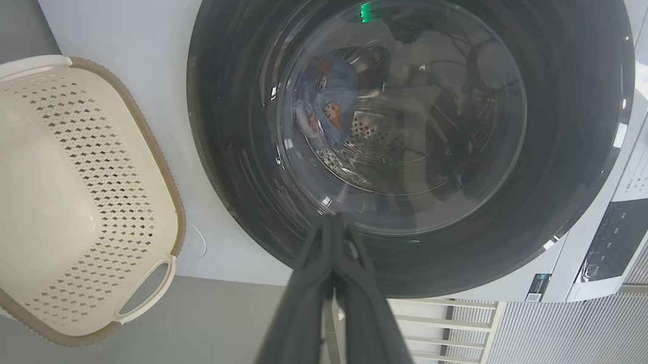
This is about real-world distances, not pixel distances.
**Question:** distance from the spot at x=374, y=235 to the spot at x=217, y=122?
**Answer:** Somewhere around 9.6 in.

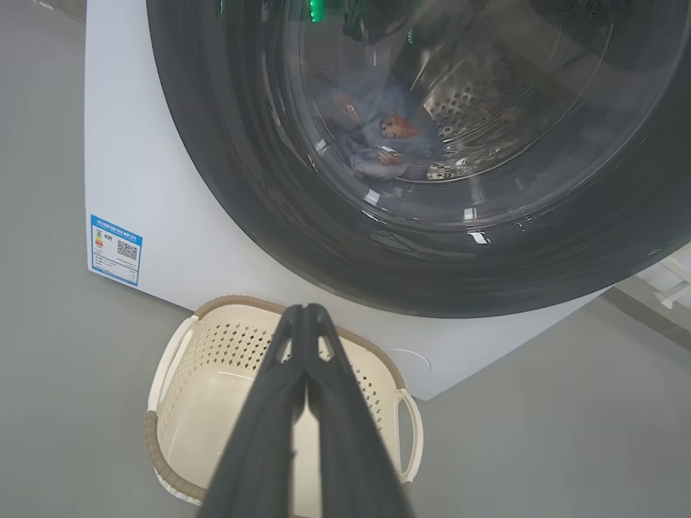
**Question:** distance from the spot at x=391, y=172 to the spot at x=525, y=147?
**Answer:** Somewhere around 5.1 in.

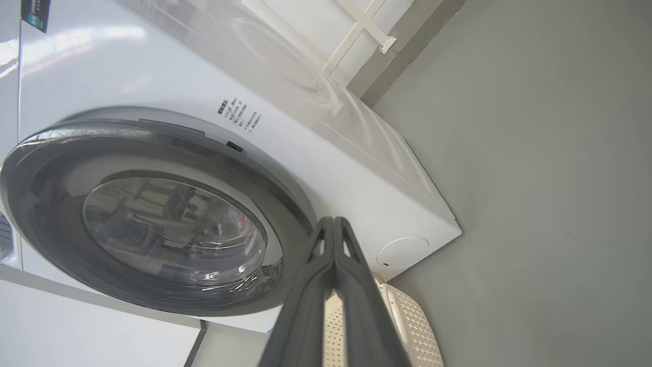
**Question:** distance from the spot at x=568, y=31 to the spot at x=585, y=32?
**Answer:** Somewhere around 1.3 in.

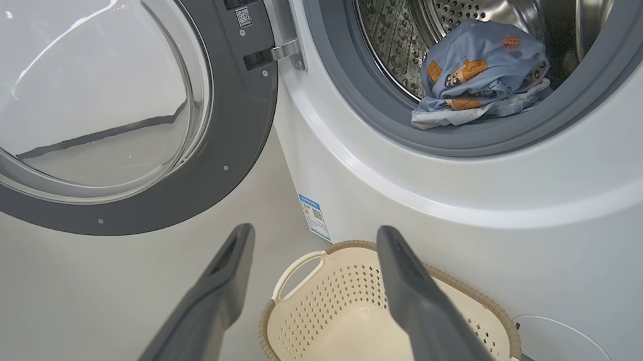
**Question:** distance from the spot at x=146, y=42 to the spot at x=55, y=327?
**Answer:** Somewhere around 25.5 in.

